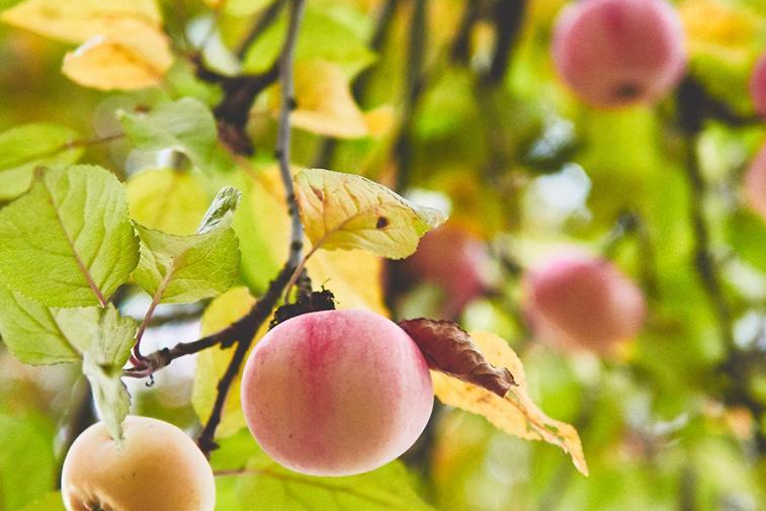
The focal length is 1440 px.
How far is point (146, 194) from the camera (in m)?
0.63
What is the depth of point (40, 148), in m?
0.60
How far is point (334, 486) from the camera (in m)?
0.56
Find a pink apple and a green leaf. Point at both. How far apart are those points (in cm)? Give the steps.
Pink apple: pixel (336, 392), depth ~ 46.0 cm
Green leaf: pixel (339, 508), depth ~ 55.9 cm
Gap in the image plane ~ 5.4 cm
Depth gap = 55.9 - 46.0 = 9.9 cm
Straight-line distance = sqrt(gap in the image plane**2 + depth gap**2) = sqrt(5.4**2 + 9.9**2) = 11.3 cm
